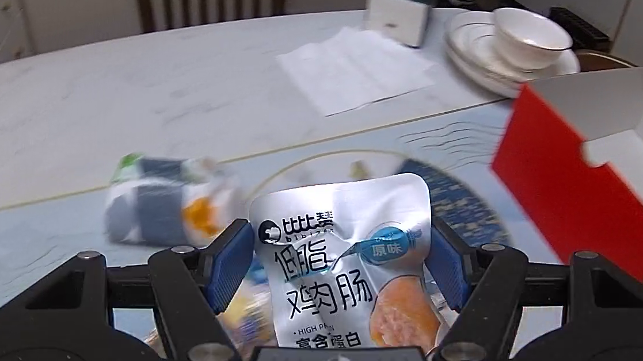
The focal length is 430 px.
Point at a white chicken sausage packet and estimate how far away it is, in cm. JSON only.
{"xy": [341, 250], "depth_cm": 13.9}
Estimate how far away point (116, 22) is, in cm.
114.6
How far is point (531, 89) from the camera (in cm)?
36.2
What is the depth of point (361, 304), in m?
0.13
